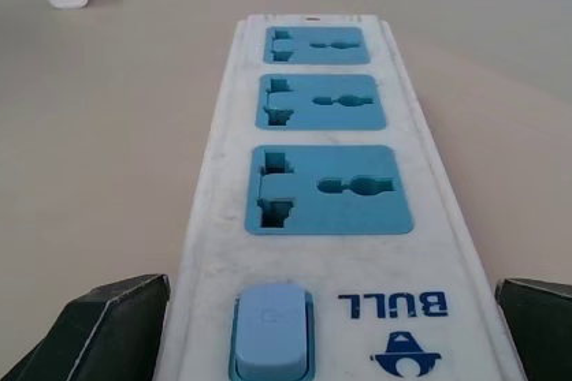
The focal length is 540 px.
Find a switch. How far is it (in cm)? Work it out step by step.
Position in the image: (273, 336)
Edges: (233, 335), (308, 335)
Size in the image = 308 - 233 = 75 px
Real size ≈ 1.1 cm
Depth = focal length × real size / size in the image = 540 × 1.1 / 75 = 7.9 cm
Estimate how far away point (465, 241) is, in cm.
9.8
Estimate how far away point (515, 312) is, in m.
0.10
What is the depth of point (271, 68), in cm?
15.4
